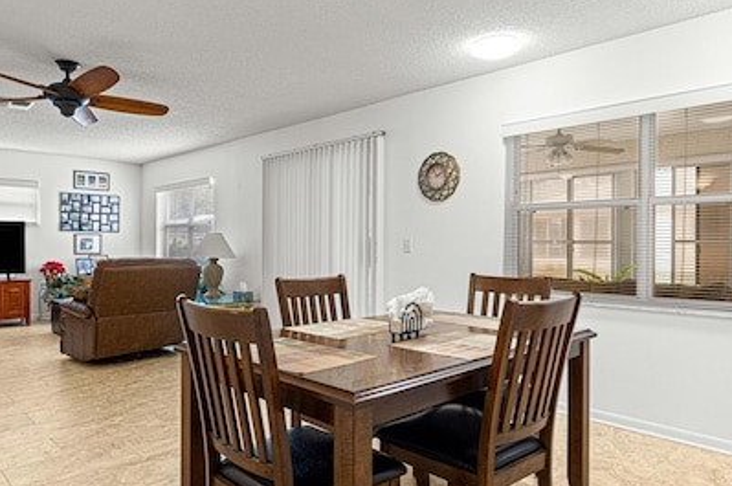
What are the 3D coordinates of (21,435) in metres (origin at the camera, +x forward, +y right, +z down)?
(3.04, -2.02, 1.12)

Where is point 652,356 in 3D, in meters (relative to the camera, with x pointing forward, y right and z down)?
(3.39, 1.67, 0.67)

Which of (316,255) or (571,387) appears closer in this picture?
(571,387)

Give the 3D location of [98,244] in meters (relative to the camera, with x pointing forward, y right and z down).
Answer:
(7.94, -4.06, 0.03)

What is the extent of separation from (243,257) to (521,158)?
3709mm

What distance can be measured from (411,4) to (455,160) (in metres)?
1.56

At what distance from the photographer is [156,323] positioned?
16.7 feet

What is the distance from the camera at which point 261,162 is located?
615 centimetres

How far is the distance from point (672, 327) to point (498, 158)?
5.07 feet

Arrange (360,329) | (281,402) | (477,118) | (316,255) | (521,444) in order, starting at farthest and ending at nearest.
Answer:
(316,255)
(477,118)
(360,329)
(521,444)
(281,402)

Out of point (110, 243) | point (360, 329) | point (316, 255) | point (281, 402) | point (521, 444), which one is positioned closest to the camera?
point (281, 402)

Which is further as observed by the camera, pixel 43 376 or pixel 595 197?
pixel 43 376

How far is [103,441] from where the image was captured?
300 cm

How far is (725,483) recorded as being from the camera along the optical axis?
9.01ft

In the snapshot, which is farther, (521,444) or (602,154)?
(602,154)

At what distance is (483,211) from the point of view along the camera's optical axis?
4124 millimetres

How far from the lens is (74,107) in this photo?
12.0 ft

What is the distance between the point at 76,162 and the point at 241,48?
535 centimetres

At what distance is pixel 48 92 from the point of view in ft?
11.5

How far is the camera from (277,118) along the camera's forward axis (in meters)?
5.46

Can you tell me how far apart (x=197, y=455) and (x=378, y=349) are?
0.76 m

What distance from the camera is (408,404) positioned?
5.32 feet

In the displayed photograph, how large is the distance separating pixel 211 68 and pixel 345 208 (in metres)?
1.83
